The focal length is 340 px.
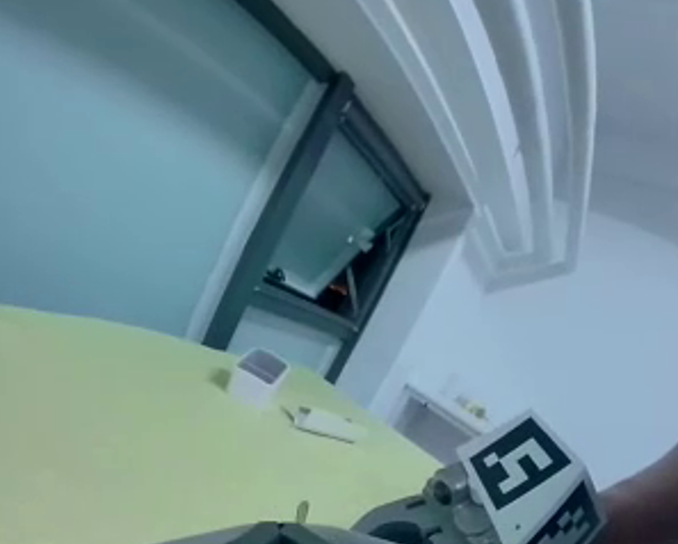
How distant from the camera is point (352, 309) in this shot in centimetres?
193.7

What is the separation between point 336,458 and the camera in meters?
0.59

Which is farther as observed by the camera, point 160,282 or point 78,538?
point 160,282

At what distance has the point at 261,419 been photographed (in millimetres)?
588

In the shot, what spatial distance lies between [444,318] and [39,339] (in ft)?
6.49

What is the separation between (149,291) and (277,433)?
75.9 cm

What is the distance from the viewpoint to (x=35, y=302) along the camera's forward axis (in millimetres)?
772

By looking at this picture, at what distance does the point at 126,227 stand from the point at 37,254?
0.28 meters

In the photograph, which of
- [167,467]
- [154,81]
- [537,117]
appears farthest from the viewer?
[537,117]

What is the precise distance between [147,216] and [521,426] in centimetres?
109.5

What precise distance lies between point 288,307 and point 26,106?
1154 millimetres

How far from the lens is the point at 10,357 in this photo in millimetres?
331

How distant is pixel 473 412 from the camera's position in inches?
86.67

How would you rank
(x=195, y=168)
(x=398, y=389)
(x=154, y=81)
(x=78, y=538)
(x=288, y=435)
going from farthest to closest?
(x=398, y=389)
(x=195, y=168)
(x=154, y=81)
(x=288, y=435)
(x=78, y=538)

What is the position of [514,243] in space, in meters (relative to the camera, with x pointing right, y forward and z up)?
(1.203, 2.364, 0.226)

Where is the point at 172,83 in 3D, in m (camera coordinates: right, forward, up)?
(-0.462, 0.929, 0.582)

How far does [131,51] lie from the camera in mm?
813

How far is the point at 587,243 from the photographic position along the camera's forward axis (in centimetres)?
225.7

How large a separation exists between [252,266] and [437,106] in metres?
0.93

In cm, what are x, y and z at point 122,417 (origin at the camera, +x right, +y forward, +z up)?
(-28.3, 36.7, -18.2)

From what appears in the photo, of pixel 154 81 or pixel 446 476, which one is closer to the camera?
pixel 446 476

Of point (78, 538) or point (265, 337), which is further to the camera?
point (265, 337)

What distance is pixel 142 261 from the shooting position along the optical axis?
3.322ft
